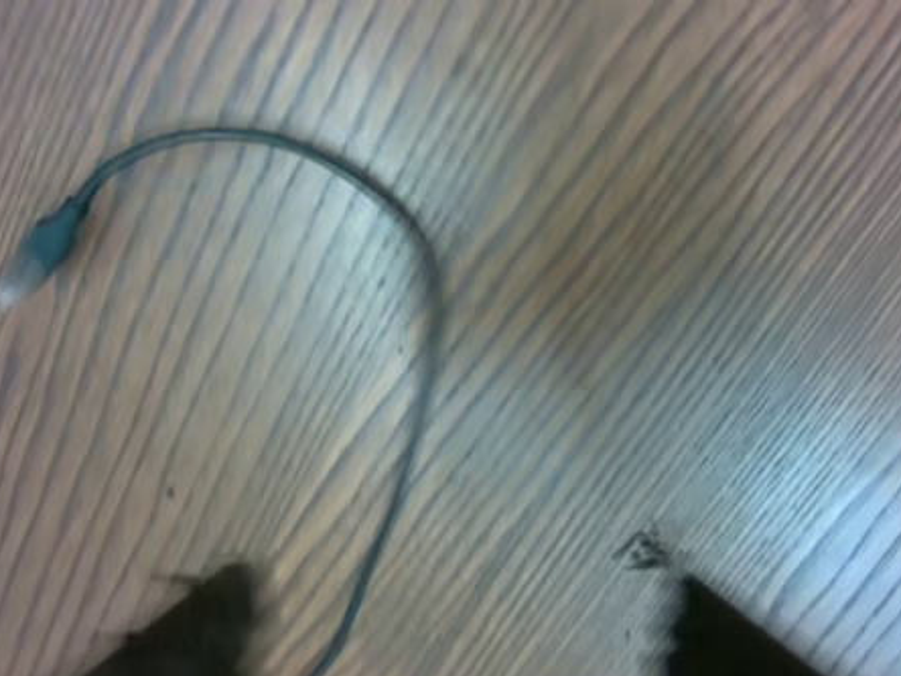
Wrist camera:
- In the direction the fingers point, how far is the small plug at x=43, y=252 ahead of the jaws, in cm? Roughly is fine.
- 15 centimeters
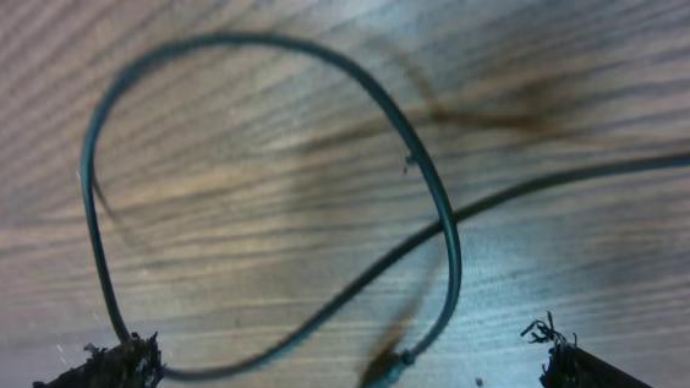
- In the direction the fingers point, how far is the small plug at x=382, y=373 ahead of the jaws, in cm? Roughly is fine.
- 7 centimeters
